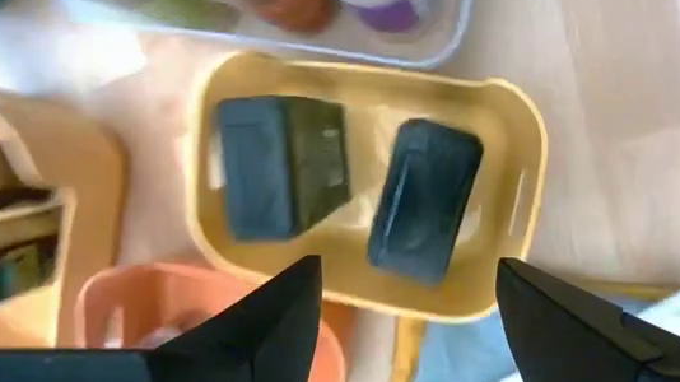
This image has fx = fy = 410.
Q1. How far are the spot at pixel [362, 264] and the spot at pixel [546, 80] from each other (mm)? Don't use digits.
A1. One hundred thirty millimetres

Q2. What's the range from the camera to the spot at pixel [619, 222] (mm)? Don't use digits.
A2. Two hundred millimetres

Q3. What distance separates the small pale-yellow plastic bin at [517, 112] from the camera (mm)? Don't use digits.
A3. One hundred sixty-four millimetres

